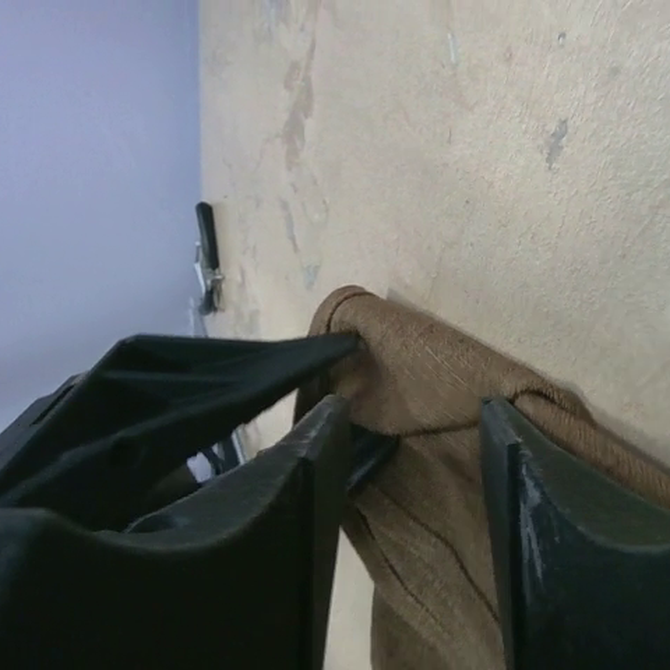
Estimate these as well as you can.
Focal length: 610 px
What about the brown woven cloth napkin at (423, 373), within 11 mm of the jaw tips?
no
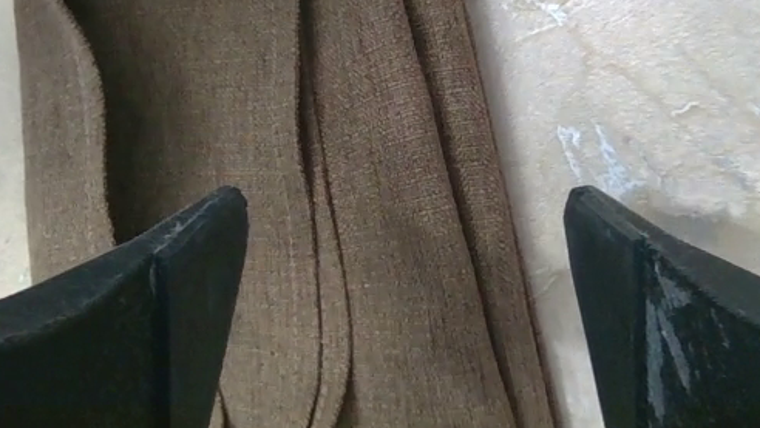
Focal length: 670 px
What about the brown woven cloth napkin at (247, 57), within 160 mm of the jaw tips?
yes
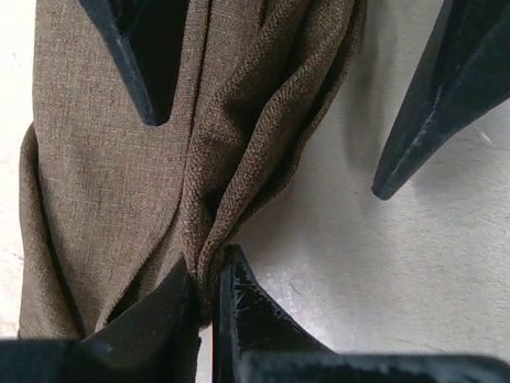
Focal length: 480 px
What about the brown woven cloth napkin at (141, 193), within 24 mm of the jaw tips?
no
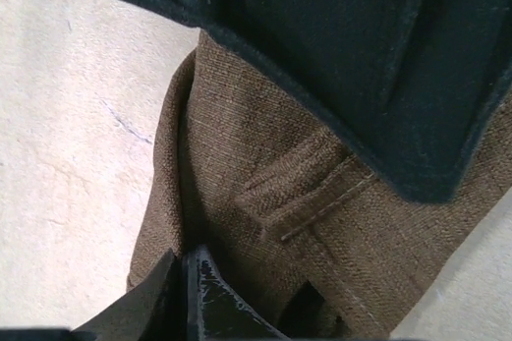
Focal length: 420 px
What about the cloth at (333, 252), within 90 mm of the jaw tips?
yes
